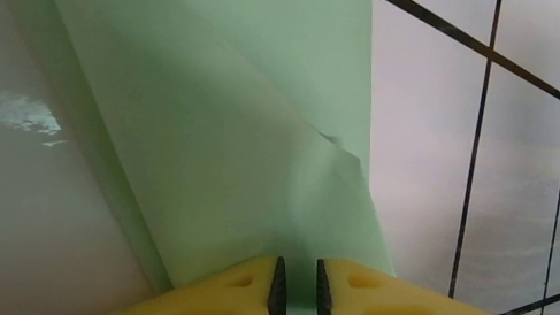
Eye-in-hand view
[request] Give the vertical distance between the gripper's pointing direction and the green sheet located at [196, 21] in the hand-mounted camera view. [centimeters] Return JSON. Use signs: + is up.
[reply] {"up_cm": 5.2}
[request] find the forward offset of the green sheet located at [196, 21] from the fingertips along the gripper's axis
[centimeters] Return JSON.
[reply] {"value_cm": 0.8}
[request] Should the TCP slide left or right to align with the green sheet located at [196, 21]? Return JSON.
[reply] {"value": "left"}
